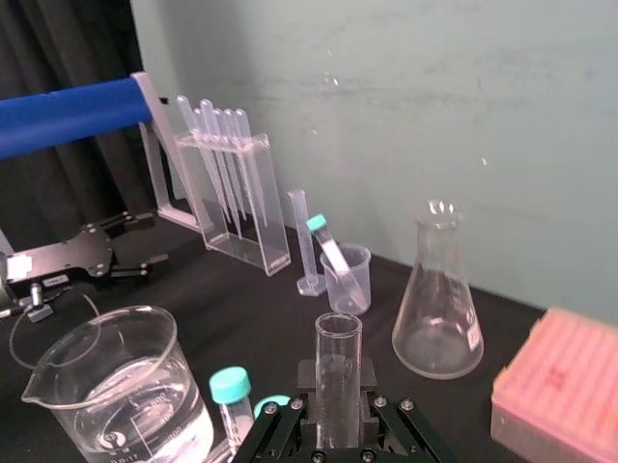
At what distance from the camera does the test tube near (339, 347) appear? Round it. 6 inches
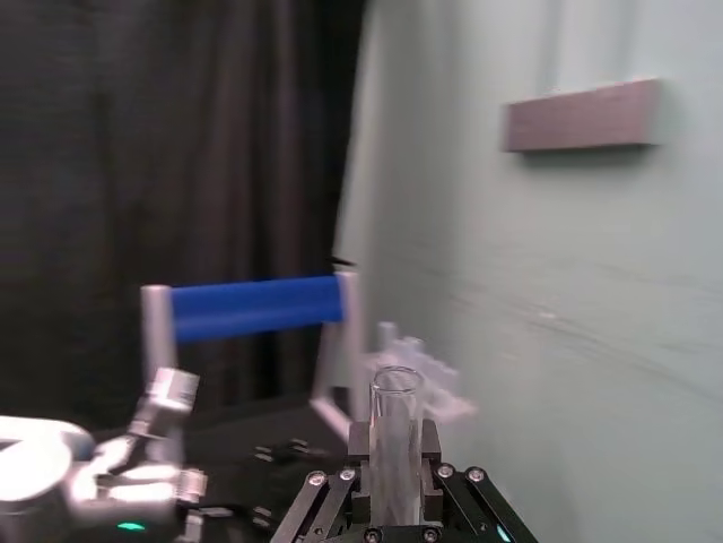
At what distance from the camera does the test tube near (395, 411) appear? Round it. 6 inches
